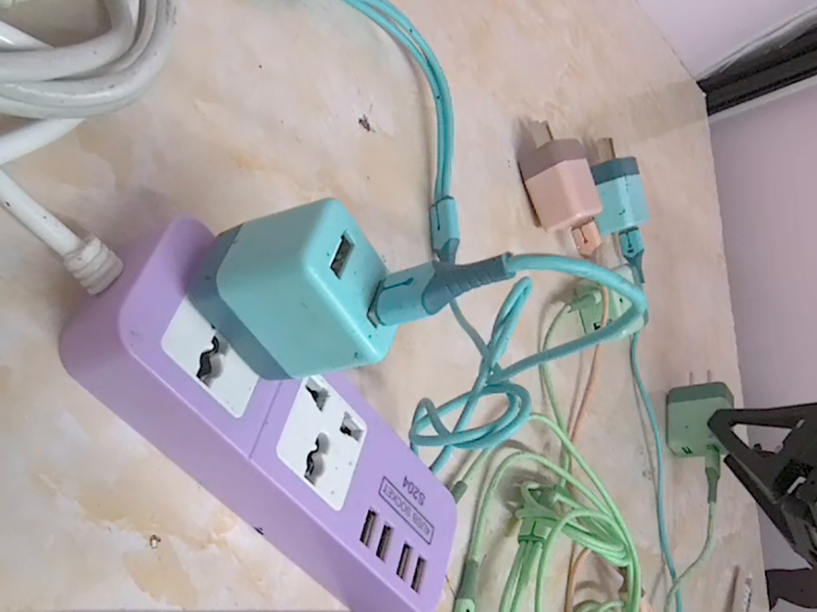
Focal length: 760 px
**Question:** Does the teal charger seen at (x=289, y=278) span less than 0.04 m in width?
**Answer:** no

**Question:** If someone slid the purple power strip over to the plug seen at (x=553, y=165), would it travel up or down in the frame?
**Answer:** up

**Question:** Looking at this image, is the plug placed to the right or the left of the purple power strip?
**Answer:** right

**Question:** To bring the plug to the teal charger, should the robot move it toward the left or the right side of the image?
**Answer:** left

**Question:** If the plug were pushed to the purple power strip, would it move closer to the viewer or farther from the viewer?
**Answer:** closer

**Question:** Which way, up or down in the image, would the teal charger have to slide to end up at the plug?
**Answer:** up

